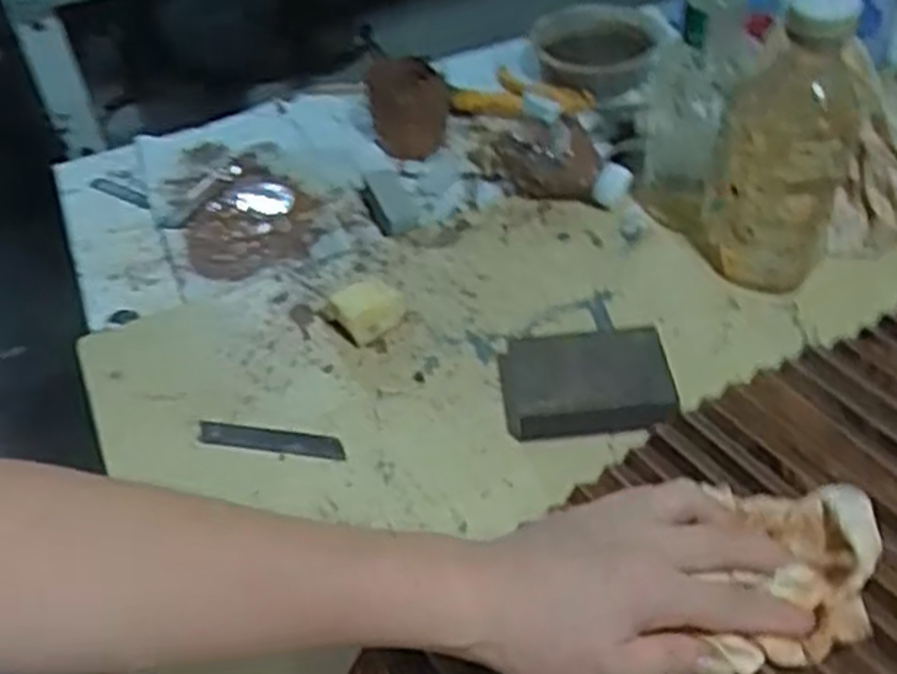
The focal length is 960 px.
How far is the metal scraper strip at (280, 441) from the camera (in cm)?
60.5
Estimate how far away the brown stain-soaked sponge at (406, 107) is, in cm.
81.3
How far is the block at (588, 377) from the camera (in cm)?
60.3
